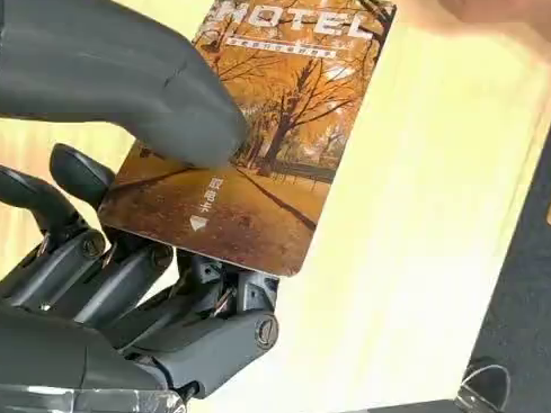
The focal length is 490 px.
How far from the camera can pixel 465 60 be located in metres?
0.365

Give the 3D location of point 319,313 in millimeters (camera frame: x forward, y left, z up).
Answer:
(361, -32, -79)

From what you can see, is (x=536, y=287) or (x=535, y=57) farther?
(x=536, y=287)

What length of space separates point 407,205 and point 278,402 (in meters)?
0.178

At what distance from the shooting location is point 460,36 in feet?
1.170

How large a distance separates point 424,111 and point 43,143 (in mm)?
256

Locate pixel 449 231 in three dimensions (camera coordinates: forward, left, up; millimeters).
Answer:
(407, -140, -21)

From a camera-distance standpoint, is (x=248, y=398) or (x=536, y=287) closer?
(x=248, y=398)

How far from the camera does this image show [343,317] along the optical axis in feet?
1.228

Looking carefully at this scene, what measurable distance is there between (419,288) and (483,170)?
108 millimetres

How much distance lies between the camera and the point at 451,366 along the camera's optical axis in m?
0.456

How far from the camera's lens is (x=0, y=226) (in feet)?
0.766

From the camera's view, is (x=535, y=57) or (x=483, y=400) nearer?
(x=535, y=57)

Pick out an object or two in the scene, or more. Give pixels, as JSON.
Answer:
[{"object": "card", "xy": [256, 132]}]

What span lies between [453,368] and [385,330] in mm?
107

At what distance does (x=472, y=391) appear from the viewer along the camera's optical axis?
1.836 meters

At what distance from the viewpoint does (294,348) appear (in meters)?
0.358

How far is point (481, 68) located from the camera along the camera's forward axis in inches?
14.76
